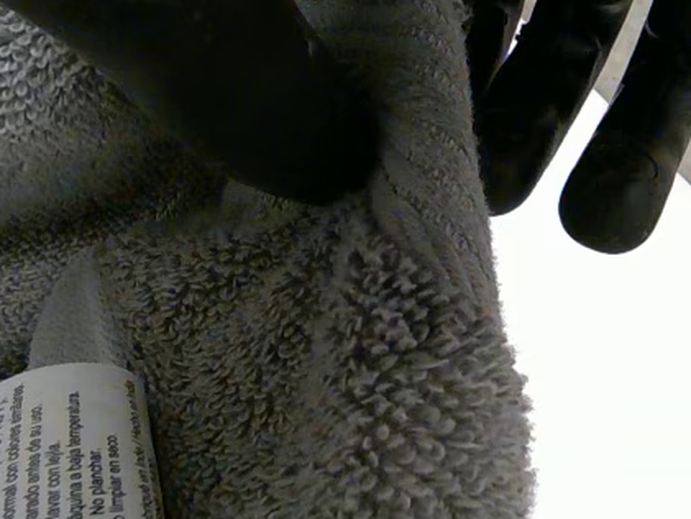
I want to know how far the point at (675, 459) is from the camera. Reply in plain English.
The depth is 345 mm.
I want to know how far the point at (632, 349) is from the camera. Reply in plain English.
The depth is 383 mm.
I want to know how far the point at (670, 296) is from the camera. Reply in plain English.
The depth is 437 mm.
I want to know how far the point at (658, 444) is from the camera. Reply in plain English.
The depth is 347 mm.
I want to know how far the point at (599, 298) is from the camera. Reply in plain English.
The depth is 398 mm.
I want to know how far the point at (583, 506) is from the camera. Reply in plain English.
The depth is 316 mm.
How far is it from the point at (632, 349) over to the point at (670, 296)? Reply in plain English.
About 81 mm.
